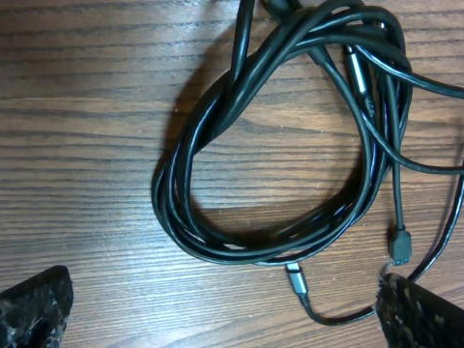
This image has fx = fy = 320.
Tool tip moves 2 inches along its heading. Still short of the small plug at (400, 249) afterwards? (Y/N) Y
What lateral offset separates the small plug at (400, 249) from the gripper's fingertips in inches? Round it. 5 inches right
